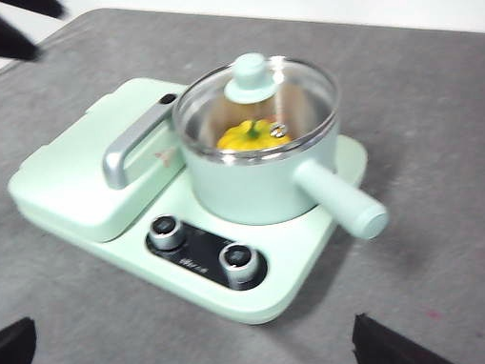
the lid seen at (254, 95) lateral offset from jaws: 5.4 cm right
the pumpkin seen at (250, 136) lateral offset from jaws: 5.6 cm right
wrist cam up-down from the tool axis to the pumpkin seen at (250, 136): 0.2 cm up
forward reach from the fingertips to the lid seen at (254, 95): 29.3 cm
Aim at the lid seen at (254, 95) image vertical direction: up
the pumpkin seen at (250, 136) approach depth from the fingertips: 32.6 cm
